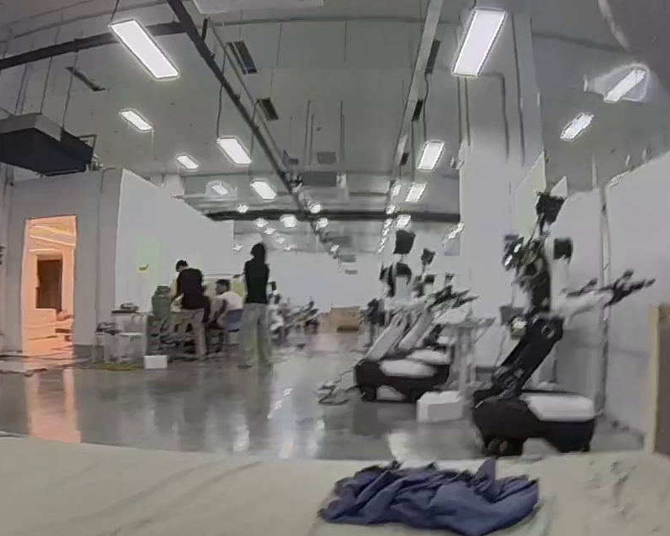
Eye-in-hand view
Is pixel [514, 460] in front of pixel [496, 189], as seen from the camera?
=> Yes
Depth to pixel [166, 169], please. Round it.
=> ~7.7 m
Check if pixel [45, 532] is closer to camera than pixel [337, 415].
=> Yes
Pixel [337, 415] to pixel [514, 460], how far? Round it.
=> ~2.8 m
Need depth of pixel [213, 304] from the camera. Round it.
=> ~6.7 m
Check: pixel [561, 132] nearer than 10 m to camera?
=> Yes
